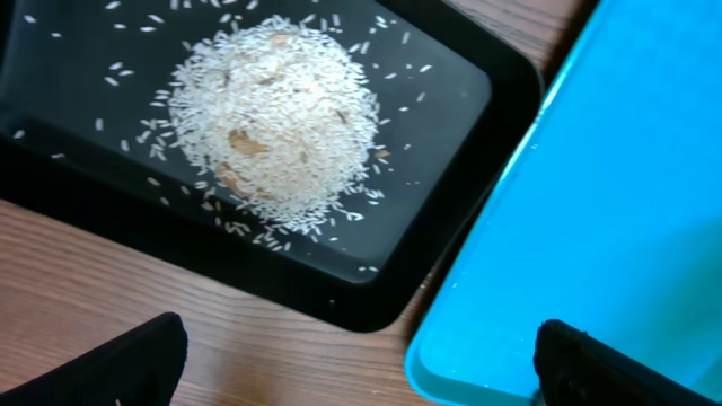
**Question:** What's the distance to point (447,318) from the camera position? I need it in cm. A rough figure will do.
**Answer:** 28 cm

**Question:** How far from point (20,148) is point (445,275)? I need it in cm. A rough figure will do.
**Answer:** 28 cm

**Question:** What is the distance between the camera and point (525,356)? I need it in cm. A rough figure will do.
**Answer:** 31 cm

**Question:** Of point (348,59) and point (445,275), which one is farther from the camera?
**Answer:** point (445,275)

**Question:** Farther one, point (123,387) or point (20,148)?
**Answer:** point (20,148)

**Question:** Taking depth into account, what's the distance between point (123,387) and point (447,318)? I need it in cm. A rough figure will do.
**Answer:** 25 cm

